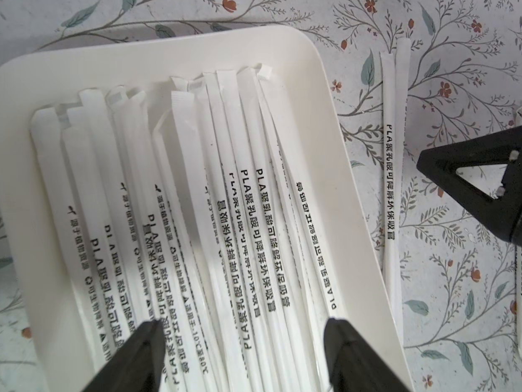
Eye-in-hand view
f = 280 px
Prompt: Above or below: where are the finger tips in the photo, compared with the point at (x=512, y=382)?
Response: above

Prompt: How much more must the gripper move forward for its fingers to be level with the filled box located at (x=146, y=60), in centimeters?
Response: approximately 11.1 cm

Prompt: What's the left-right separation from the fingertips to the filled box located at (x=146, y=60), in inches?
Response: 2.5 in left

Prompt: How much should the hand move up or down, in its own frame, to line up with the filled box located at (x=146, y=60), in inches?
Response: 2.8 in up

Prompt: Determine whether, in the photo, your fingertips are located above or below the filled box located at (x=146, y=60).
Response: below

